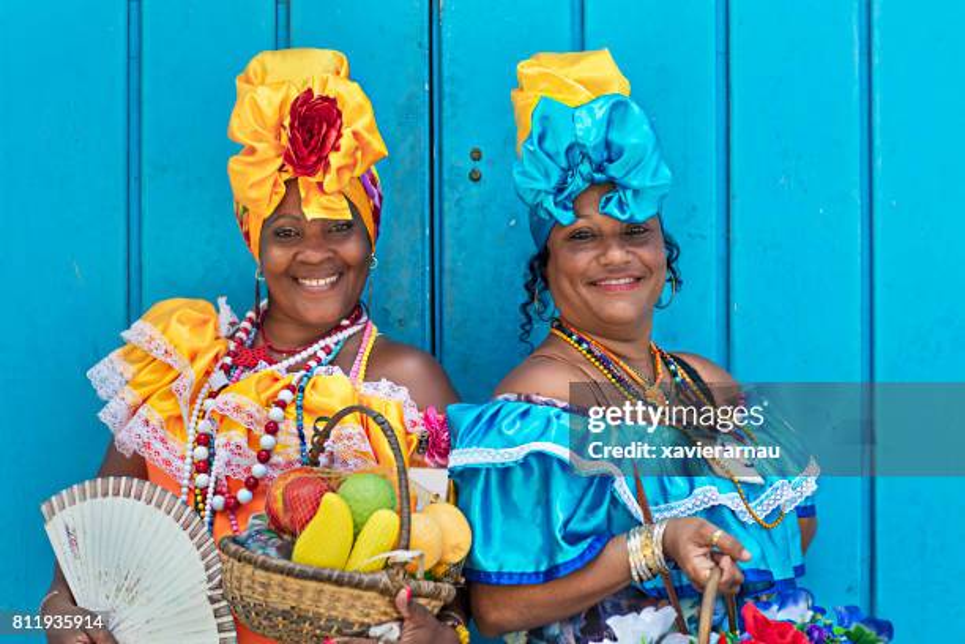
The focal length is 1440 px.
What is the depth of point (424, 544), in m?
2.453
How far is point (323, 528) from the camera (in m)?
2.357
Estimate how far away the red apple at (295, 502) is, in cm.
245.7
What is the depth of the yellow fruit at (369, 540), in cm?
236.1
